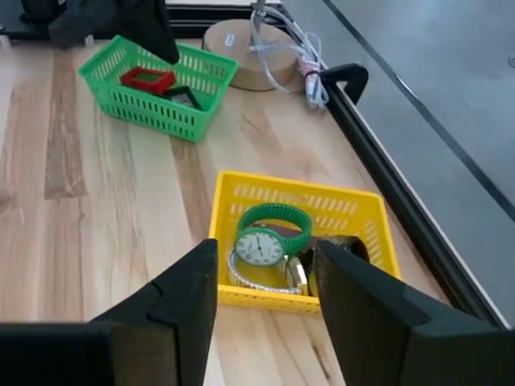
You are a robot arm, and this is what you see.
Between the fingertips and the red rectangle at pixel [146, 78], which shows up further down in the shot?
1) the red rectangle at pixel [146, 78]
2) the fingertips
2)
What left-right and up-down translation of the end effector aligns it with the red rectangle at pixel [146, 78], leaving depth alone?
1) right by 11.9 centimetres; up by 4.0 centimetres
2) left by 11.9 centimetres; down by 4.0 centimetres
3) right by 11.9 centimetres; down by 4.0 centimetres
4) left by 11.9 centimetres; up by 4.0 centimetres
4)
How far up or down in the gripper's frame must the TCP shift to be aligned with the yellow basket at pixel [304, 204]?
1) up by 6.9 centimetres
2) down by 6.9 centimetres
2)
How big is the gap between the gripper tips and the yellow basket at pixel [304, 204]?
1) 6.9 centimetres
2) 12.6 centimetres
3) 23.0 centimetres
3)
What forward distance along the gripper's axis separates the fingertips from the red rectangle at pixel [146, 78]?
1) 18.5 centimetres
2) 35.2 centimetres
2)
